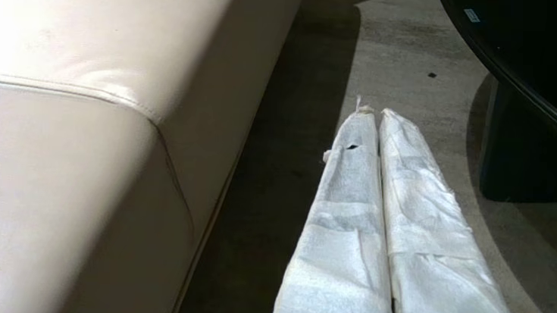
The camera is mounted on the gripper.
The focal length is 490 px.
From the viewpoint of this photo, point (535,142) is 29 inches away.
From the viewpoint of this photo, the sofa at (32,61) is 20 inches away.
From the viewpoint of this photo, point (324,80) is 44 inches away.
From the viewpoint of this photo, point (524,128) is 28 inches away.
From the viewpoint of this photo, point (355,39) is 48 inches away.
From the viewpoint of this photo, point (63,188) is 16 inches away.
